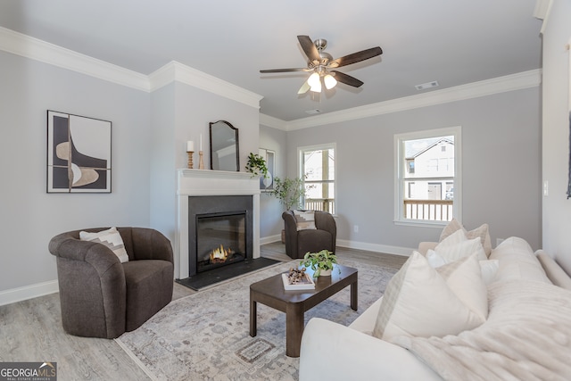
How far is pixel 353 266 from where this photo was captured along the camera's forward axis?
4.14 meters

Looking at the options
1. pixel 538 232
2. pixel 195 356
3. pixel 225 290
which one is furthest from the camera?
pixel 538 232

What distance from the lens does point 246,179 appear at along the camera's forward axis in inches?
174

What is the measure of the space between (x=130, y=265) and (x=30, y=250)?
1351 millimetres

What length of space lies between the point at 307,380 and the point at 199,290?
7.90ft

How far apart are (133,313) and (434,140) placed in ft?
15.6

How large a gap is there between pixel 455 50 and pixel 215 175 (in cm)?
330

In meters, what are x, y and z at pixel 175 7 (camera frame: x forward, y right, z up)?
(2.42, -0.95, 1.58)

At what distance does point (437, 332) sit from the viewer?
3.10ft

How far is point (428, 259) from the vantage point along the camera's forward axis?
1.70 metres

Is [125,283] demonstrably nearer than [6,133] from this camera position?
Yes

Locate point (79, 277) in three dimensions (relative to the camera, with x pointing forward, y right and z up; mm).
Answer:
(2154, -1581, -665)

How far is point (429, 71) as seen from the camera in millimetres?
3732

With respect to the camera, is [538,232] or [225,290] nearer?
[225,290]

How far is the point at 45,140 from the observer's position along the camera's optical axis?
10.0 feet

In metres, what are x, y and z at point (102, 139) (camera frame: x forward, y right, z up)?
(3.47, -2.27, 0.63)

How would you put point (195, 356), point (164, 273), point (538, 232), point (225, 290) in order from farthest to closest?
point (538, 232)
point (225, 290)
point (164, 273)
point (195, 356)

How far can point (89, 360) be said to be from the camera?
1896mm

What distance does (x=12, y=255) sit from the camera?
287 centimetres

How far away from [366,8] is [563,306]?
250 cm

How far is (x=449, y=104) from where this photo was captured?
14.5ft

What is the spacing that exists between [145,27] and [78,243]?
2.07m

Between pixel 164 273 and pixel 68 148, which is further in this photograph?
pixel 68 148
